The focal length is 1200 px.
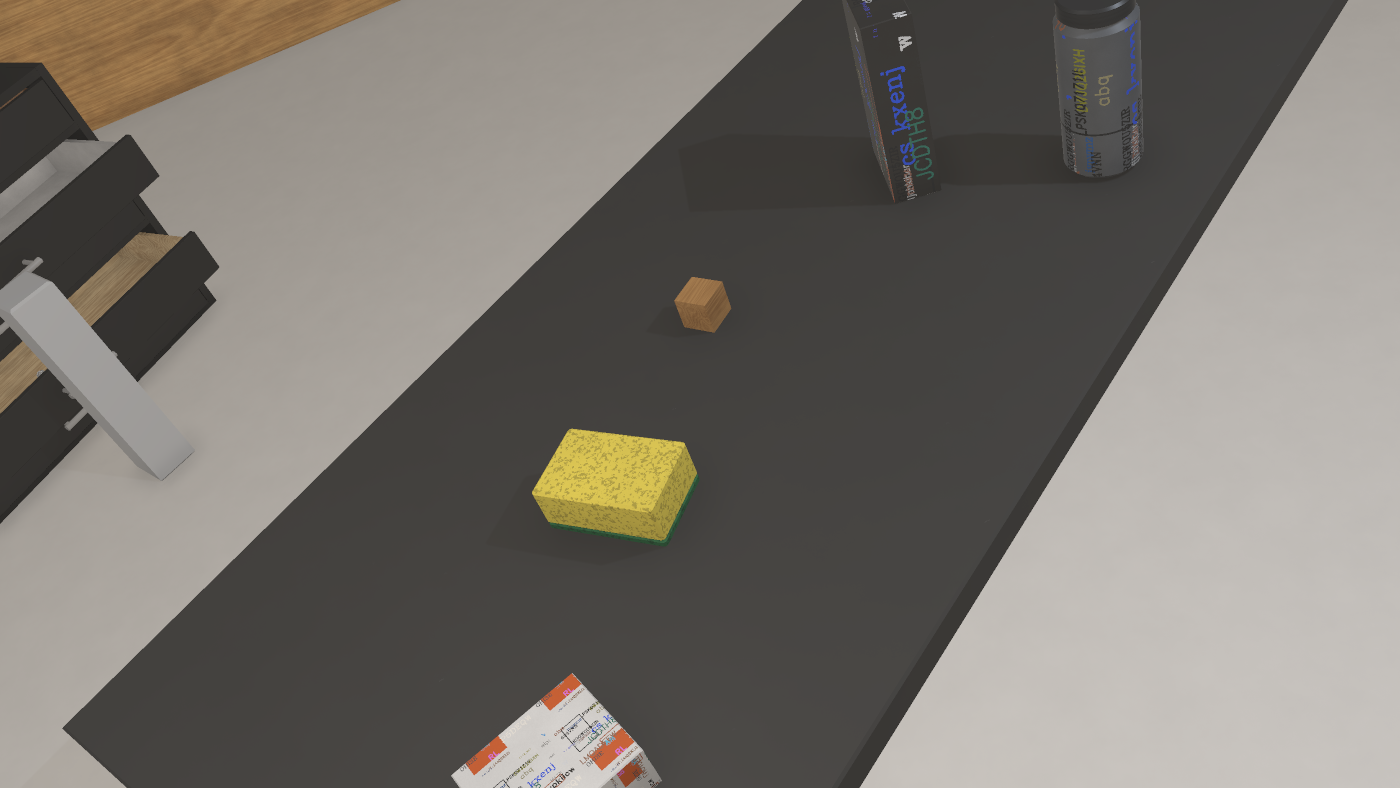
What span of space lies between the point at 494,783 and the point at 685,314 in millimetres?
413

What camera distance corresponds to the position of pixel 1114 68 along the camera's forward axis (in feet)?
2.903

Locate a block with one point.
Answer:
[703,304]

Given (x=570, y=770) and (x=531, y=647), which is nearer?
(x=570, y=770)

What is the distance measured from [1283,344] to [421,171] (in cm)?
171.1

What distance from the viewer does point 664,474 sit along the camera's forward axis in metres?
0.808

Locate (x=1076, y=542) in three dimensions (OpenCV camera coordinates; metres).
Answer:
(0.457, 0.180, 1.454)

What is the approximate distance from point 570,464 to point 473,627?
129mm

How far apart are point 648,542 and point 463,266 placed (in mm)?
1516

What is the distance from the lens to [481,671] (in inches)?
30.94

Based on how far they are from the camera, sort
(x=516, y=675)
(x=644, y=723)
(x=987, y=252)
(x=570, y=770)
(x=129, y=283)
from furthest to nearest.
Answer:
(x=129, y=283), (x=987, y=252), (x=516, y=675), (x=644, y=723), (x=570, y=770)

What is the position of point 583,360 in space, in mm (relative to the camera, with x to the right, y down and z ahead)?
(-95, -27, 980)

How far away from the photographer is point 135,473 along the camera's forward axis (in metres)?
2.073

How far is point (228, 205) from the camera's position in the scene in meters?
2.669

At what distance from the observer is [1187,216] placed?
0.902 metres

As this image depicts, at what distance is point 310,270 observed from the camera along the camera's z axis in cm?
238.1

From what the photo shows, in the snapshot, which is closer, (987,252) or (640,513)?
(640,513)

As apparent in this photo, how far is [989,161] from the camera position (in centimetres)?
101.5
